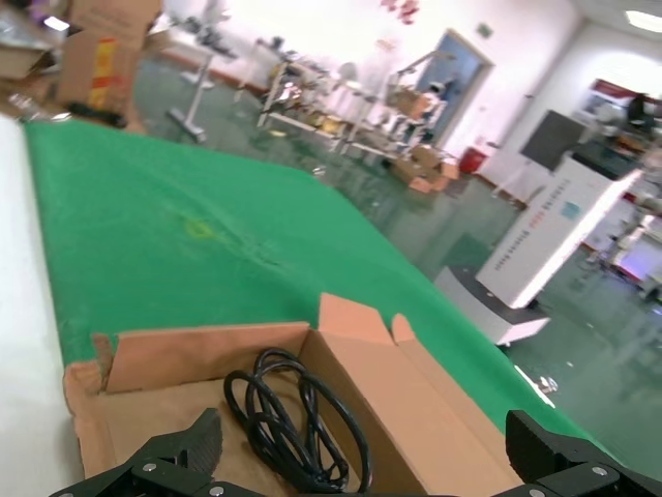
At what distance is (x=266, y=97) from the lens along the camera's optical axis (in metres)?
4.606

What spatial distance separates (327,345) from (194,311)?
140 millimetres

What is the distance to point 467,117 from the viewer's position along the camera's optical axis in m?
6.142

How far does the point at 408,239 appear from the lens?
11.372 feet

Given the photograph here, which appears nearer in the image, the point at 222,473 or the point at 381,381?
the point at 222,473

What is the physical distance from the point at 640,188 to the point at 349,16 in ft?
12.069

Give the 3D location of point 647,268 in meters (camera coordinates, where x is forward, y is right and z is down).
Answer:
(4.945, 3.873, 0.219)

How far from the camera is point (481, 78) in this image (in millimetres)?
5873

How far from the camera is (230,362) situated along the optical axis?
0.351m

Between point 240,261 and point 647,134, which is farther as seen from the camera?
point 647,134

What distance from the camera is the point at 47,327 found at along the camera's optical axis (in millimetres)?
324

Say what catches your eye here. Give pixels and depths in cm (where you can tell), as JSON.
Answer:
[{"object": "upright wall", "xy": [414, 414], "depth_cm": 39.7}, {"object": "looped cord", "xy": [295, 418]}]

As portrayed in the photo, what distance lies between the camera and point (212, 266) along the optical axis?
0.483 metres

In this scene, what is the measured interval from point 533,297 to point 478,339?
7.238 feet

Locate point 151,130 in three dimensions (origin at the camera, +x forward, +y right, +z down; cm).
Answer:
(294.2, -132.7, -87.6)

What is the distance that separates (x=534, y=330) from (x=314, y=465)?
247.9 cm

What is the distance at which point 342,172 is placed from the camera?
427.3 cm

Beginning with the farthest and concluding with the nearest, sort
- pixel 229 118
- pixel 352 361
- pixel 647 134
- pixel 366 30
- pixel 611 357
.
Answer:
pixel 366 30
pixel 229 118
pixel 611 357
pixel 647 134
pixel 352 361
